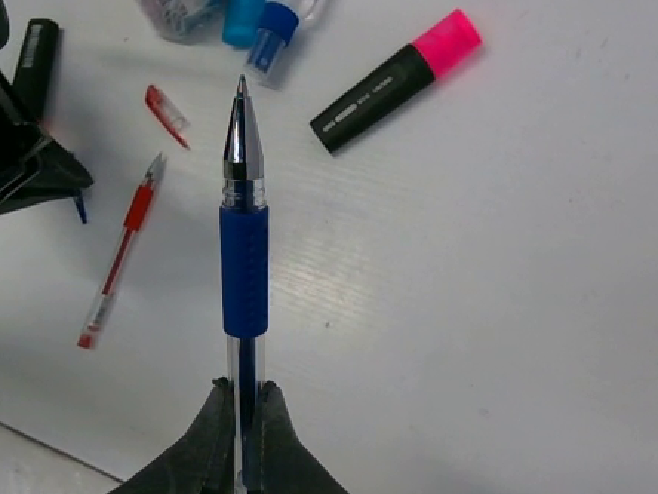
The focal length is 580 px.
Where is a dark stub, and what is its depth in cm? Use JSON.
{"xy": [37, 48], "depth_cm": 40.4}
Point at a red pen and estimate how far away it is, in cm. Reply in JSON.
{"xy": [122, 255], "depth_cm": 38.5}
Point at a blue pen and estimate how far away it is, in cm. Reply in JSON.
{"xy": [243, 255], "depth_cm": 12.3}
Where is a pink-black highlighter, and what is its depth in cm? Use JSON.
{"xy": [384, 85], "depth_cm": 33.4}
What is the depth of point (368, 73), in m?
0.35
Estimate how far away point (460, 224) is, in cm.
33.1
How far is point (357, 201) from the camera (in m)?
0.35
